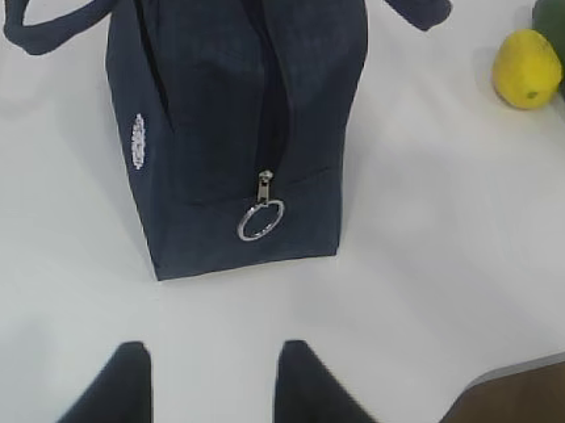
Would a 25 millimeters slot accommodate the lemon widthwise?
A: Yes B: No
B: No
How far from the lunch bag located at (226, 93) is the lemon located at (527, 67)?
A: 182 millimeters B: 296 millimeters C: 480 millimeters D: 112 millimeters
B: 296 millimeters
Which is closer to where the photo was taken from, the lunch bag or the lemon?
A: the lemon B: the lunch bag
B: the lunch bag
